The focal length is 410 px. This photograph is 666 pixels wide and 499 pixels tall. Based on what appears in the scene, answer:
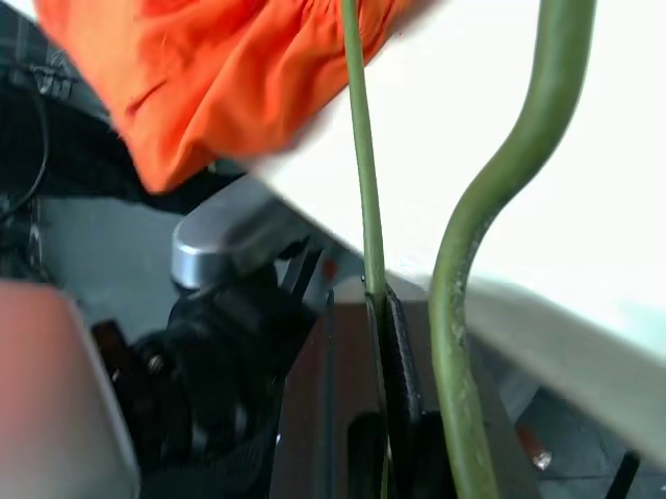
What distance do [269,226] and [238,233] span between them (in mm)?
33

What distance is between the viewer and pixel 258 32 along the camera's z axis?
16.2cm

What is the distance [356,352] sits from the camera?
6.6 centimetres

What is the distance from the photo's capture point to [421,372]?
62mm

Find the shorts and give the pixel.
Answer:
(209, 73)

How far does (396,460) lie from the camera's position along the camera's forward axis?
6.5cm

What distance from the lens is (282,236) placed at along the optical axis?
0.408m

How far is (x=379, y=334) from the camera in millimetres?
78

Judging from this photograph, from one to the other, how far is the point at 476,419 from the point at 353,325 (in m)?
0.025

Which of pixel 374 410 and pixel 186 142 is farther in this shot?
pixel 186 142

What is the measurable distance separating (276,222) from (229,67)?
0.792ft

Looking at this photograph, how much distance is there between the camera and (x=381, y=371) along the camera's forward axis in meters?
0.064

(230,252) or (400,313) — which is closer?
(400,313)

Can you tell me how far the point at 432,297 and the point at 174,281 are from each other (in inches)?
13.98

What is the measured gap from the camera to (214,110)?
0.563 ft

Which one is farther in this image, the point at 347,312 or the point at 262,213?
the point at 262,213

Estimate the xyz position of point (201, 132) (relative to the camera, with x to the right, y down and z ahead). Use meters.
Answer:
(-0.055, -0.051, 0.176)

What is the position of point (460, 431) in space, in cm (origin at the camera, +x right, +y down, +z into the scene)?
(1.7, 2.3, 5.2)
